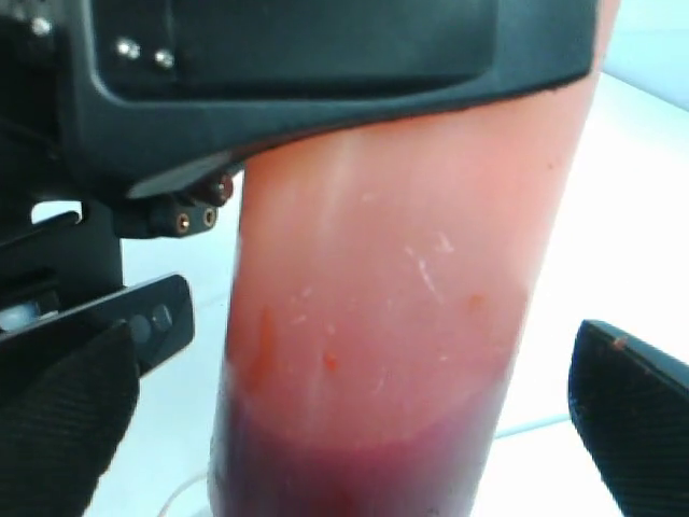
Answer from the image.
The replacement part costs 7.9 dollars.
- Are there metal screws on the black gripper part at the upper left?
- Yes, there are.
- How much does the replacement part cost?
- The replacement part costs 7.9 dollars.
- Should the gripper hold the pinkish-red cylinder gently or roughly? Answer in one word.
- Gently
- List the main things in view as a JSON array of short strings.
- ["pinkish-red cylindrical object", "black gripper parts", "metal screws", "pale surface"]
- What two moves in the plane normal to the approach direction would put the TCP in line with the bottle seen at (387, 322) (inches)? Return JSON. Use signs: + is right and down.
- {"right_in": 0.2, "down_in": -1.1}
